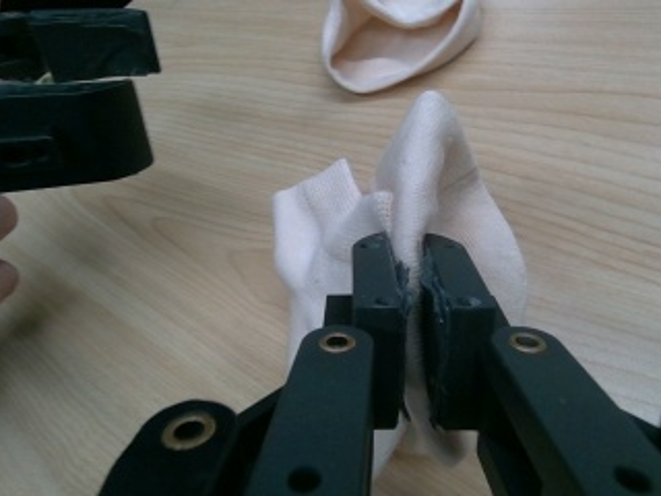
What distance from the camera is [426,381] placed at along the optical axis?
85 millimetres

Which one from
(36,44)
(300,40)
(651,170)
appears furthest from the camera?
(300,40)

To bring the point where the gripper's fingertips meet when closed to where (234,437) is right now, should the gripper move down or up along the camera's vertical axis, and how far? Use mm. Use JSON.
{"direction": "down", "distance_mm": 17}

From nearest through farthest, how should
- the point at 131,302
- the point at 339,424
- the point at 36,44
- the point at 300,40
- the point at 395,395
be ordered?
the point at 339,424
the point at 395,395
the point at 36,44
the point at 131,302
the point at 300,40

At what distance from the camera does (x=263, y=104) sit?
260 millimetres

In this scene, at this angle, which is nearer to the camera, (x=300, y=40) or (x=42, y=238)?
(x=42, y=238)

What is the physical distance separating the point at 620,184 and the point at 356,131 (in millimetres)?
117

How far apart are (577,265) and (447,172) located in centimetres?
5.7

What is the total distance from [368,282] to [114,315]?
0.161 metres

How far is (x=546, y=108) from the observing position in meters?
0.180

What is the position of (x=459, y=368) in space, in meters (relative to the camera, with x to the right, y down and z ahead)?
(0.022, 0.020, 0.074)

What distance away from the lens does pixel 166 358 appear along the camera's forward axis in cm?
18.1

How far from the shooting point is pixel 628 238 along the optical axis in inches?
5.39

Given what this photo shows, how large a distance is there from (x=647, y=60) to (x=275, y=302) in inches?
7.16

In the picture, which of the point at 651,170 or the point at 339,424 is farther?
the point at 651,170

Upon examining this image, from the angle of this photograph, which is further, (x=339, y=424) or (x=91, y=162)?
(x=91, y=162)

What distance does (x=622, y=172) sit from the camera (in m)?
0.151

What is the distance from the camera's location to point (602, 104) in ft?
0.560

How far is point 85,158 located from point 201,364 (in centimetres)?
9.0

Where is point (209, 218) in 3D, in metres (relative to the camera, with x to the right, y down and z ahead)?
(-0.057, -0.014, 0.220)

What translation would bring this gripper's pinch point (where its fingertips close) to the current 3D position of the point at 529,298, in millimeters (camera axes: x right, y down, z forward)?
(44, 10, 25)

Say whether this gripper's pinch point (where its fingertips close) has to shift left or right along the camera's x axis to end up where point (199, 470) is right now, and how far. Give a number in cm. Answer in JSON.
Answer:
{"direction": "left", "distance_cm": 3.3}

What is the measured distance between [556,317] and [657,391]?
0.032 metres

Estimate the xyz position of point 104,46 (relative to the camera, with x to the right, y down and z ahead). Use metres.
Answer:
(-0.087, -0.078, 0.182)

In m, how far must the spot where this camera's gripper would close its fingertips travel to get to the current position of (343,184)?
0.045

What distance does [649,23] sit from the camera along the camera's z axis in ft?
0.609

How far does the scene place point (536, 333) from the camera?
70 mm
